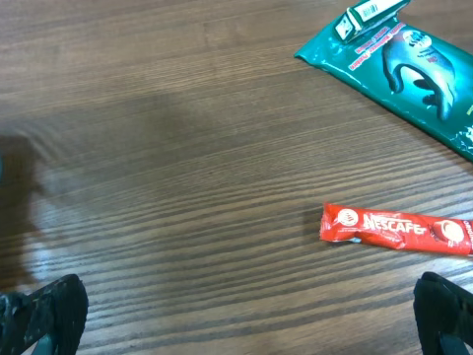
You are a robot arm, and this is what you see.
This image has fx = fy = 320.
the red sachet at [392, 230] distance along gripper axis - 13.3cm
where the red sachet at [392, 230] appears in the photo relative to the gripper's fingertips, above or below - above
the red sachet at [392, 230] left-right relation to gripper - right
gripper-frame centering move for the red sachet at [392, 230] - right: 10.8cm, then down: 7.2cm
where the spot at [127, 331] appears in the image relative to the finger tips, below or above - below
